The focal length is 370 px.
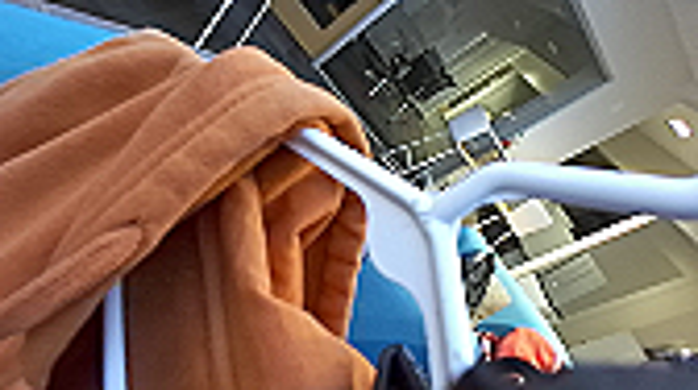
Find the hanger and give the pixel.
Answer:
[417, 217]

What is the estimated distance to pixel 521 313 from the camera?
1.685 metres

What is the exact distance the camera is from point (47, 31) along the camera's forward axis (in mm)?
417

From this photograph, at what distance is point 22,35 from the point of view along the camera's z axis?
1.305 feet
